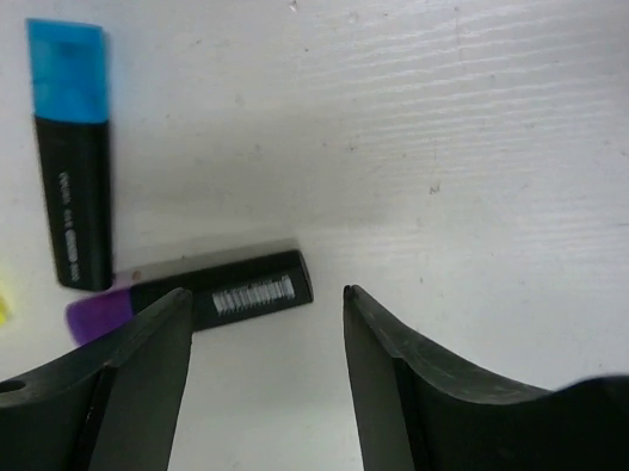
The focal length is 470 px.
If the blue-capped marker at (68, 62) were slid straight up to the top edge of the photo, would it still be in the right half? no
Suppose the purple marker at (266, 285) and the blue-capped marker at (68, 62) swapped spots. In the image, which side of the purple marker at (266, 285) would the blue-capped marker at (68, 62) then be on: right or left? right
